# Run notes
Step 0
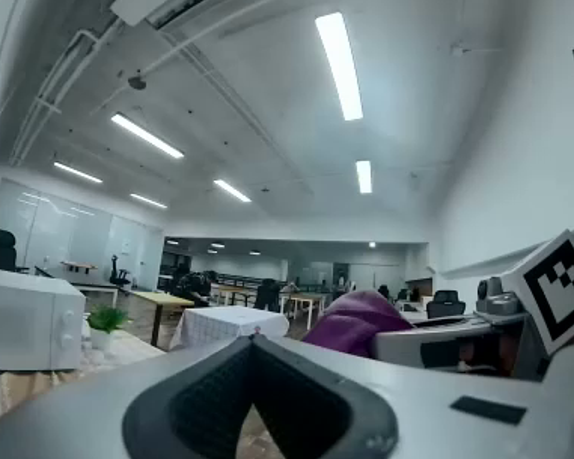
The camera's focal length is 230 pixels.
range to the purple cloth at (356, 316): 21cm
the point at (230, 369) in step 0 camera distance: 9cm
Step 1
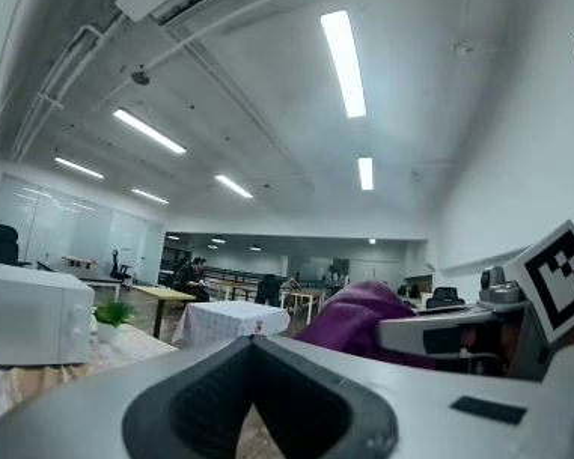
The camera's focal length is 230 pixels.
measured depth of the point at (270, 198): 574cm
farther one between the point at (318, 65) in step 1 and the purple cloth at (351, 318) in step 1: the point at (318, 65) in step 1
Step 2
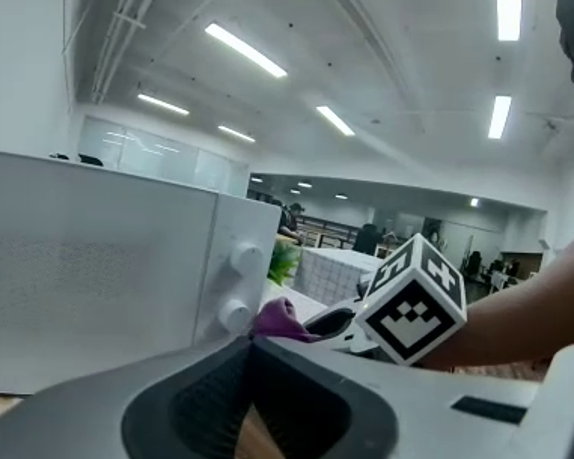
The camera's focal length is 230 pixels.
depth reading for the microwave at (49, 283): 13cm
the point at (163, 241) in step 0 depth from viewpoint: 575cm
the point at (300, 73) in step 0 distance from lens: 237cm
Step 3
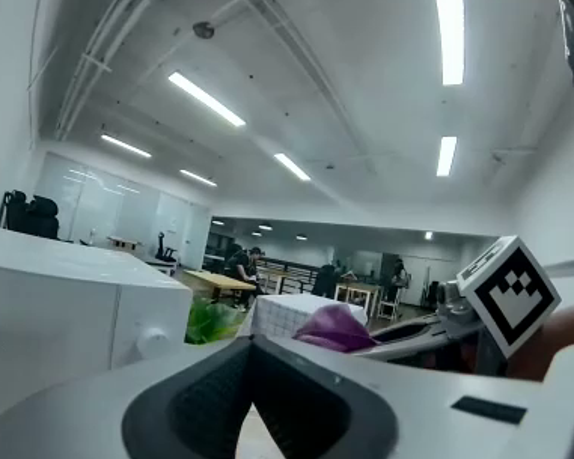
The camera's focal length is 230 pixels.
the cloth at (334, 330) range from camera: 22cm
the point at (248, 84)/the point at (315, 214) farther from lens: the point at (315, 214)
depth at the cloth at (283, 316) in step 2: 28cm
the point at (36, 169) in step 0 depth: 319cm
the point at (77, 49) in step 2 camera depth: 151cm
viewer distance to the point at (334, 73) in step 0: 171cm
